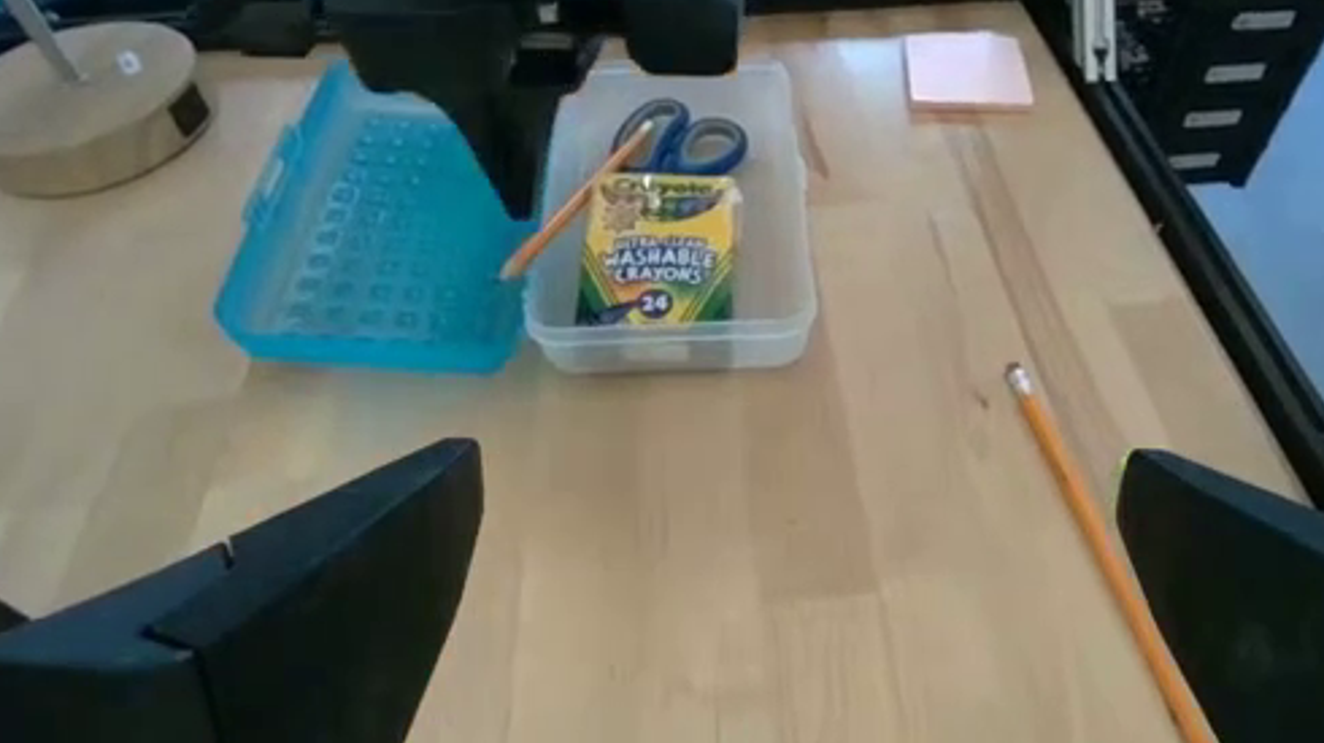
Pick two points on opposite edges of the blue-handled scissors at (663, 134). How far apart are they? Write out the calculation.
True span ≈ 7.7 cm
Edges: (618, 131), (747, 141)
Apparent span = √((747 - 618)² + (141 - 131)²) = 129 px
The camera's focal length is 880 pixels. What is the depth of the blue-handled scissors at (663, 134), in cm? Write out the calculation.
Distance = focal length · true span / apparent span = 880 · 7.7 / 129 = 52.5 cm
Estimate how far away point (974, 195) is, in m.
0.49
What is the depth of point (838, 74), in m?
0.57
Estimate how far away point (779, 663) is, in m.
0.32
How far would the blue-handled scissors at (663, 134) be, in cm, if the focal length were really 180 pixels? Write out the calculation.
Distance = focal length · true span / apparent span = 180 · 7.7 / 129 = 10.7 cm
